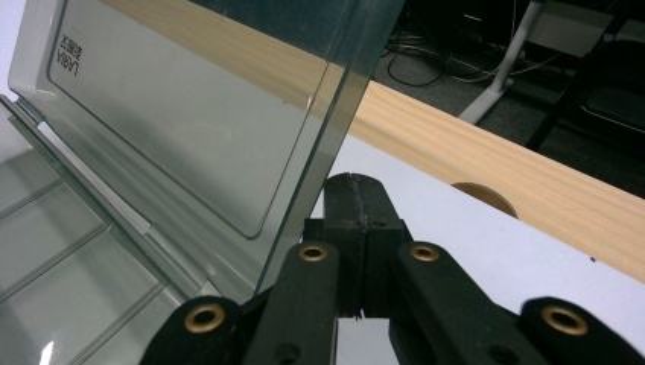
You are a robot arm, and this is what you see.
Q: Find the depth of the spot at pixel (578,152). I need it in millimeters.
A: 1210 millimeters
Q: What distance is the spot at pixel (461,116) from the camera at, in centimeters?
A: 128.3 centimeters
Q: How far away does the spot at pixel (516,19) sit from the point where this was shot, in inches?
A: 52.8 inches
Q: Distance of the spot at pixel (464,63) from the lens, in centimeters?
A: 158.6 centimeters
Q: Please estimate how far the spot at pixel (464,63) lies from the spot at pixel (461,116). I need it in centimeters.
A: 46.2 centimeters
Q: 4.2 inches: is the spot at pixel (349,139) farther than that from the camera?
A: yes
